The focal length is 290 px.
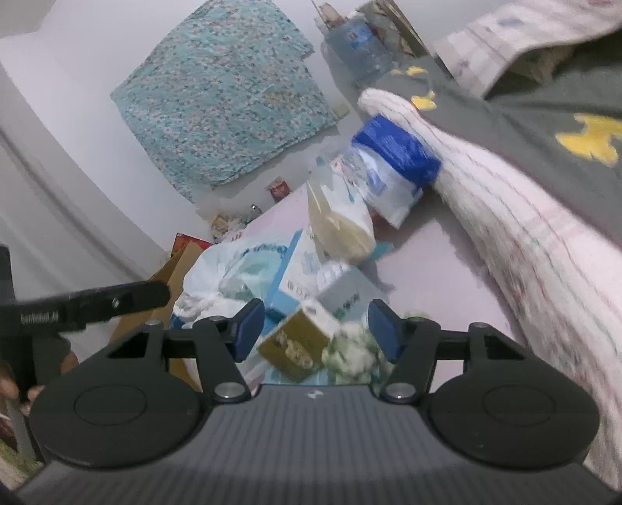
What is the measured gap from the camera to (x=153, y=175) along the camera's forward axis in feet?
6.057

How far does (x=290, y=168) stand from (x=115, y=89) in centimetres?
148.3

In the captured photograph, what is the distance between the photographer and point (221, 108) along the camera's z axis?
1697mm

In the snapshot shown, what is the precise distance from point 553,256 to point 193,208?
2.240 m

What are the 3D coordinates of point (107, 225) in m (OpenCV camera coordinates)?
(-1.305, -0.084, 1.490)

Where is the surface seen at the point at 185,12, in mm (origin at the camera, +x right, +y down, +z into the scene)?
(-844, -1476, 1314)

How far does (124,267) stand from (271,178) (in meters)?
1.186

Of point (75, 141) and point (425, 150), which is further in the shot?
point (75, 141)

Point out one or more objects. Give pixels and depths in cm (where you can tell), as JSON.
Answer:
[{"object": "fuzzy green-white cloth", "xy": [350, 356]}, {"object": "gold pack", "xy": [297, 344], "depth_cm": 22.3}]

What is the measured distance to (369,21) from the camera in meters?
1.258

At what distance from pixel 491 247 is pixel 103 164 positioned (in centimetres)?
202.0

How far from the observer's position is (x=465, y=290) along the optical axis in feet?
0.649

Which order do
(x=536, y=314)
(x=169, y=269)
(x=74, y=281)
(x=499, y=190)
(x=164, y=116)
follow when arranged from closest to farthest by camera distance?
(x=536, y=314) < (x=499, y=190) < (x=169, y=269) < (x=74, y=281) < (x=164, y=116)

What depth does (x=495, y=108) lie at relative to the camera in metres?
0.255

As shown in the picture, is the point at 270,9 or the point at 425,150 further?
the point at 270,9

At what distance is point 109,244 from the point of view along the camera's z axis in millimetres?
1552

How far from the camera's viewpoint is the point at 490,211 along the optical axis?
16.7cm

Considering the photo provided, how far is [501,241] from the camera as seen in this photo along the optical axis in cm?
15.2
